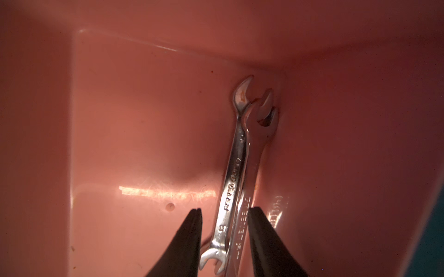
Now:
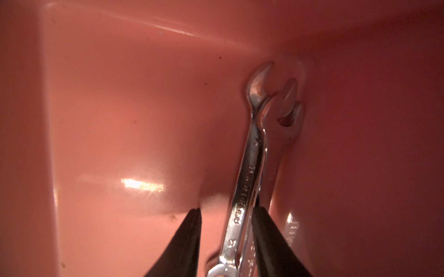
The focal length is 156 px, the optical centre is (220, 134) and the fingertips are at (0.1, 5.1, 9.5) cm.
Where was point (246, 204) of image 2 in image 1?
[234, 193]
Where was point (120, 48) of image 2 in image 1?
[132, 64]
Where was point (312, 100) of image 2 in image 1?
[285, 105]
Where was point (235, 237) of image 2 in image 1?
[225, 222]
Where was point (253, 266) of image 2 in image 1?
[240, 249]
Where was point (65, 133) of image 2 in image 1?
[84, 131]
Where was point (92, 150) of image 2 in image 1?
[106, 146]
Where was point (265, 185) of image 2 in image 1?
[249, 176]
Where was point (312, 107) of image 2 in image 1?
[285, 111]
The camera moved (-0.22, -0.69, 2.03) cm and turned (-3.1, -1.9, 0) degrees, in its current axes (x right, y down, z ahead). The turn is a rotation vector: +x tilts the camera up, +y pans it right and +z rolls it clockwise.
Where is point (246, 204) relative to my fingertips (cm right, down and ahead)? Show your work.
Same point in image 1: (234, 193)
Lens distortion: small
Corrected for the turn = (234, 193) rotated by (3.1, 1.9, 0) degrees = (239, 184)
Disparity in y = 184 - 204 = -20 px
Pixels from centre = 184 - 134 = 50 px
Depth = (focal length · move down - pixels from centre · move ahead) / disparity = (156 · (-0.69) - 50 · 2.03) / (-20) = (-107.64 - 101.5) / (-20) = -209.14 / (-20) = 10.5 cm
Right of the camera ≈ 1.7 cm
Down from the camera ≈ 4.4 cm
Offset = (right, down, depth) - fingertips = (1.7, 4.4, 10.5) - (0.1, 5.1, 9.5) = (1.6, -0.7, 1.0) cm
Between the fingers? maybe
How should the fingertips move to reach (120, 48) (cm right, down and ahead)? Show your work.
Same point in image 1: (132, 64)
Lens distortion: small
Corrected for the turn = (132, 64) rotated by (3.1, 1.9, 0) degrees = (137, 55)
Disparity in x = 137 - 120 = 17 px
Pixels from centre = 137 - 220 = -83 px
Depth = (focal length · move right - pixels from centre · move ahead) / disparity = (156 · (-0.22) - (-83) · 2.03) / 17 = (-34.32 - (-168.49)) / 17 = 134.17 / 17 = 7.9 cm
Right of the camera ≈ -5.1 cm
Down from the camera ≈ -4.0 cm
Offset = (right, down, depth) - fingertips = (-5.1, -4.0, 7.9) - (0.1, 5.1, 9.5) = (-5.2, -9.1, -1.6) cm
Between the fingers? no
